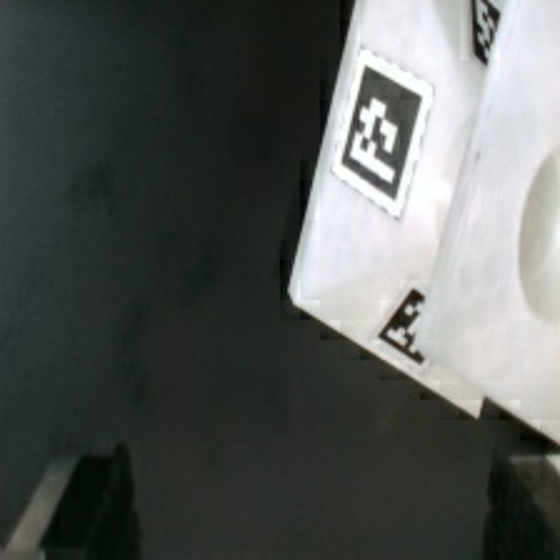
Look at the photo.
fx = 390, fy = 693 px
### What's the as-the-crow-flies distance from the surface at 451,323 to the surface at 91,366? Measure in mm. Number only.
117

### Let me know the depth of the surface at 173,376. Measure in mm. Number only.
146

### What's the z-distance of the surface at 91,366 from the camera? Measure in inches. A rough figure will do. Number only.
5

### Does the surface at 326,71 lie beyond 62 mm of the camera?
Yep

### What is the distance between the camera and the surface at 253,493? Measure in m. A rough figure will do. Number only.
0.16

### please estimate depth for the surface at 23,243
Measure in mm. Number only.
130

